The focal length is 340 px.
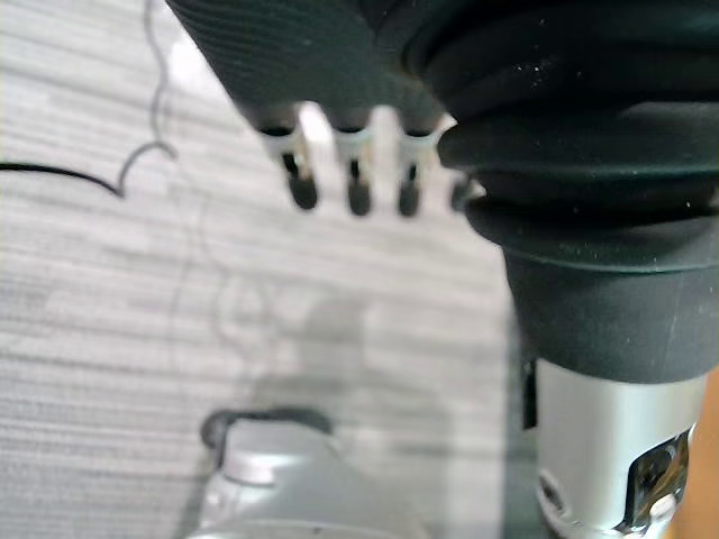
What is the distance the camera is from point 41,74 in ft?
1.81

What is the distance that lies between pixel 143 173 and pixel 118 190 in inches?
1.82

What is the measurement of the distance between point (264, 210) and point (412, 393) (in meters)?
0.42

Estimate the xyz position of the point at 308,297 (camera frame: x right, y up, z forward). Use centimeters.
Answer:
(-10.9, -3.0, 59.7)

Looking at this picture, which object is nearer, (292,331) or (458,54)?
(458,54)

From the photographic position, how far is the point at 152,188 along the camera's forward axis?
56.1cm

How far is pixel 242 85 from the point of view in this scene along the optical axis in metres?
0.10

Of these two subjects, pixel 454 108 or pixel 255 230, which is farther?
pixel 255 230

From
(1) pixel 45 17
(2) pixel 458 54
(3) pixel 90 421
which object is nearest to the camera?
(2) pixel 458 54

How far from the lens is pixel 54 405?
1.494 feet

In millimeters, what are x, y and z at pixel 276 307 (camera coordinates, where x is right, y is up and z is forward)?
(-158, -46, 576)

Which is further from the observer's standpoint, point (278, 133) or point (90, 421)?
point (90, 421)

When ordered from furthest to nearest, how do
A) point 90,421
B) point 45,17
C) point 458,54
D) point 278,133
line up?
point 45,17 > point 90,421 > point 278,133 > point 458,54

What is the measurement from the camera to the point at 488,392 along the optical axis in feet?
2.17

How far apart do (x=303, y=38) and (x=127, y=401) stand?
569 millimetres

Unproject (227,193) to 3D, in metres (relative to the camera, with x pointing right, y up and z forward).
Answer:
(-0.250, 0.152, 0.596)

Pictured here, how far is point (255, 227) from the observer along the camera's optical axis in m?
0.60

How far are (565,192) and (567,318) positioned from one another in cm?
2.4

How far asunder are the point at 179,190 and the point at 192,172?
0.132ft

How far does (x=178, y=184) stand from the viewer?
575 mm

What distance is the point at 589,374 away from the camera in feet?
0.22

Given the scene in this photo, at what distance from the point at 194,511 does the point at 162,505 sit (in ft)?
0.14

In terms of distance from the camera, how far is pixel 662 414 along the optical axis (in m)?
0.06
